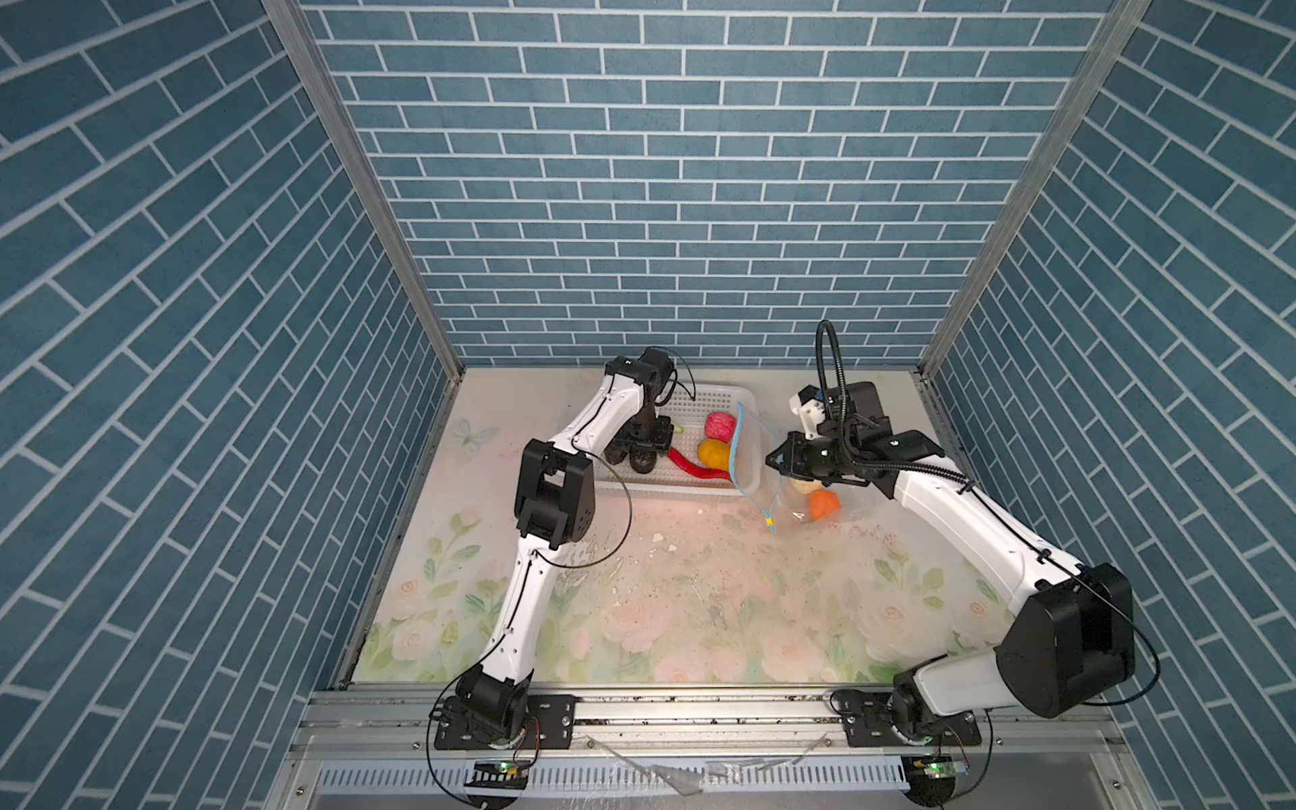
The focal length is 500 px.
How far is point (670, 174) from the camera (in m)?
0.899
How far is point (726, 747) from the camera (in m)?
0.741
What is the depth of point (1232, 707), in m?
0.593
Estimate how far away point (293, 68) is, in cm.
74.5
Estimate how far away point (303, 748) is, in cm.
73.3
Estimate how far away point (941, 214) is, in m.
0.966
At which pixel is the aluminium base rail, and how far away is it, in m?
(354, 749), 0.736 m
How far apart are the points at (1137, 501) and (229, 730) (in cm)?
126.2
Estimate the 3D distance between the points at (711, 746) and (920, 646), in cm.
38.5
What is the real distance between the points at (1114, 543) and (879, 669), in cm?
40.1
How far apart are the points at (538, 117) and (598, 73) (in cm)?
12.6
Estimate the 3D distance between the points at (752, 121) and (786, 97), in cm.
6.1
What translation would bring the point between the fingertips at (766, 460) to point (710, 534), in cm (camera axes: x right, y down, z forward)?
-8.6, 15.4, 11.6
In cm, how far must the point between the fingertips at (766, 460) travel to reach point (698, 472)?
21.2
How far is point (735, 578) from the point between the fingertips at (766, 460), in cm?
23.4
